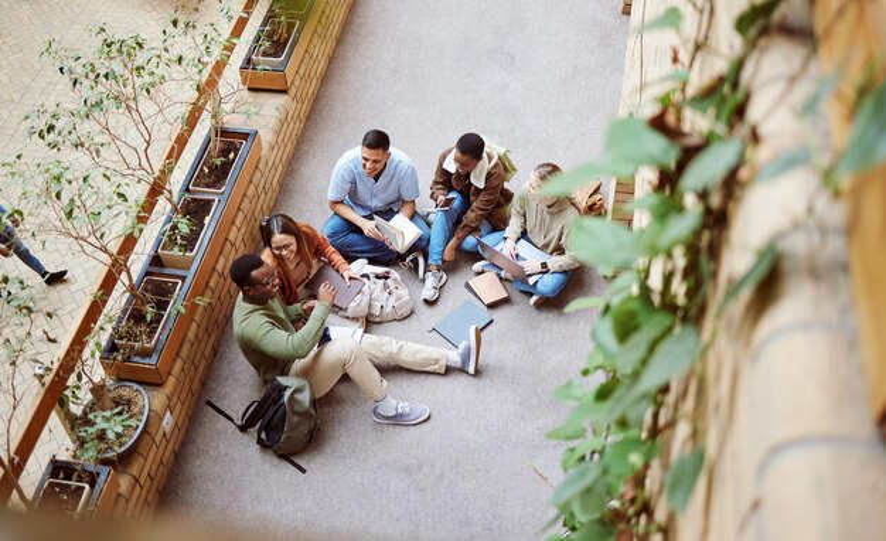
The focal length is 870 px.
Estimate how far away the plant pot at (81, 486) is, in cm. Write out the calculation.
Endpoints: (38, 482), (118, 495)
True span ≈ 37.5 cm
Span in pixels = √((118 - 38)² + (495 - 482)²) = 81 px
Depth = focal length × true span / span in pixels = 870 × 37.5 / 81 = 402.8 cm
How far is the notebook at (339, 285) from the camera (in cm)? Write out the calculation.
Endpoints: (314, 275), (355, 297)
True span ≈ 26.6 cm
Span in pixels = √((355 - 314)² + (297 - 275)²) = 47 px
Depth = focal length × true span / span in pixels = 870 × 26.6 / 47 = 492.4 cm
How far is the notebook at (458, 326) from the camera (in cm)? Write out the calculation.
Endpoints: (442, 338), (484, 307)
True span ≈ 29.5 cm
Span in pixels = √((484 - 442)² + (338 - 307)²) = 52 px
Depth = focal length × true span / span in pixels = 870 × 29.5 / 52 = 493.6 cm
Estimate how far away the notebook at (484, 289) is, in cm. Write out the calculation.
Endpoints: (479, 274), (495, 306)
True span ≈ 20.7 cm
Span in pixels = √((495 - 479)² + (306 - 274)²) = 36 px
Depth = focal length × true span / span in pixels = 870 × 20.7 / 36 = 500.2 cm
